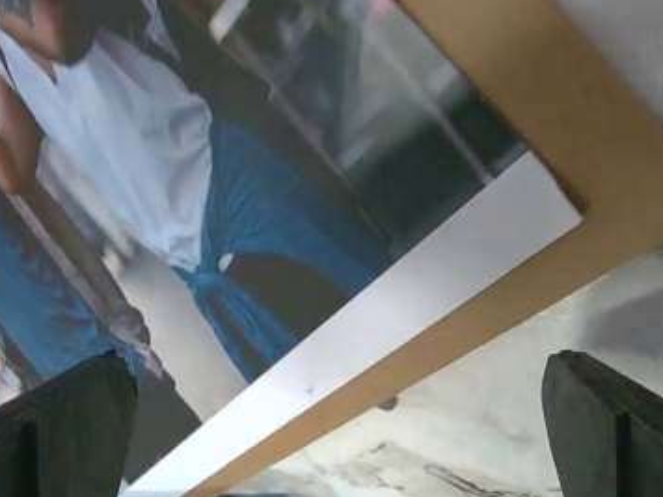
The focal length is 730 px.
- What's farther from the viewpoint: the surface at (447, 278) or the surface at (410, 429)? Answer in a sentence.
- Between the surface at (447, 278) and the surface at (410, 429), the greater distance from the camera belongs to the surface at (410, 429).
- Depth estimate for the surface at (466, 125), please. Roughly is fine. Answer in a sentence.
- Measured from the camera, the surface at (466, 125) is 14 centimetres away.
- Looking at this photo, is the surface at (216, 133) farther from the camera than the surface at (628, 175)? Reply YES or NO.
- YES
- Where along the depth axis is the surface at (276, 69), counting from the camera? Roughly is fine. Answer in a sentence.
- Looking through the camera, the surface at (276, 69) is about 16 centimetres away.
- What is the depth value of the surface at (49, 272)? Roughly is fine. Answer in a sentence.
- From the viewpoint of this photo, the surface at (49, 272) is 27 centimetres away.
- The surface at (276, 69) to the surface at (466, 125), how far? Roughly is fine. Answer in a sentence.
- The surface at (276, 69) and the surface at (466, 125) sit about 5 centimetres from each other.
